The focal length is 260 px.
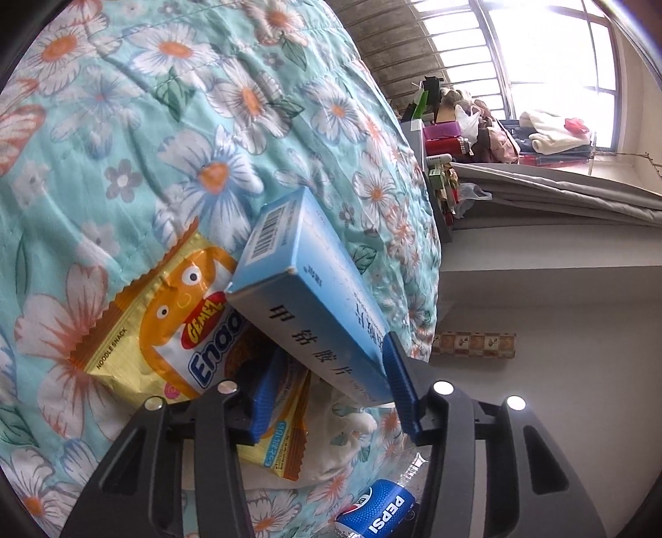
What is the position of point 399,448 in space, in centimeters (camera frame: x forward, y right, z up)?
(30.2, 9.8, -24.3)

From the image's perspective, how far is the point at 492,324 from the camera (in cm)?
156.0

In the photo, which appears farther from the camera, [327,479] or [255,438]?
[327,479]

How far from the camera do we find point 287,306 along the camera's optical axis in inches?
3.41

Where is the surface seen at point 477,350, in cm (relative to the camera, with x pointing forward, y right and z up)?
(137.1, 91.8, -44.1)

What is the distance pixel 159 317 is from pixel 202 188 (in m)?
0.061

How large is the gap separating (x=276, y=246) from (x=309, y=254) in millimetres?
13

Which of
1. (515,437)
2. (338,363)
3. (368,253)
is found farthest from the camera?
(368,253)

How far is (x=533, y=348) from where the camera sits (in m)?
1.306

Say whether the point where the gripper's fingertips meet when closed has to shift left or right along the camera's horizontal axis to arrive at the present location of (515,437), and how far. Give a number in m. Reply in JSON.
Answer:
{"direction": "right", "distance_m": 0.054}

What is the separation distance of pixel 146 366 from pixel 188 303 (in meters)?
0.033

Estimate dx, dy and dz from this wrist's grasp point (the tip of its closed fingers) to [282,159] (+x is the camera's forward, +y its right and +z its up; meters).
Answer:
(0.013, -0.030, 0.110)

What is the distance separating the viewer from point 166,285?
0.290 ft

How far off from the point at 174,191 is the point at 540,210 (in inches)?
62.81

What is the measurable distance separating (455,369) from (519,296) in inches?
27.11

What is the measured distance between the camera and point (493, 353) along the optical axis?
130.3cm

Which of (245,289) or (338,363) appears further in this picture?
(338,363)

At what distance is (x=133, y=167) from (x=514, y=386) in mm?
1970

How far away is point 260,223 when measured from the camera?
12.1 centimetres

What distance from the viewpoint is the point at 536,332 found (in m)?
1.331

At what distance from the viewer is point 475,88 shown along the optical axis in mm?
1321

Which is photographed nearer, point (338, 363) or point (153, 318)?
point (153, 318)

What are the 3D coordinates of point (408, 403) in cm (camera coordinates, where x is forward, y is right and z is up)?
(7.5, 2.6, -4.1)

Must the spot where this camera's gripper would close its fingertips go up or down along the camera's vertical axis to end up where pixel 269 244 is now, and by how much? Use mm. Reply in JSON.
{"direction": "up", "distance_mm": 49}

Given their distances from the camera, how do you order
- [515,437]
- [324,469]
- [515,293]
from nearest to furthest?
1. [515,437]
2. [324,469]
3. [515,293]

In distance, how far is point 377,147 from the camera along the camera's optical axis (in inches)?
8.90

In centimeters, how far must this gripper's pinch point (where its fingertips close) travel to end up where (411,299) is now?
21.5
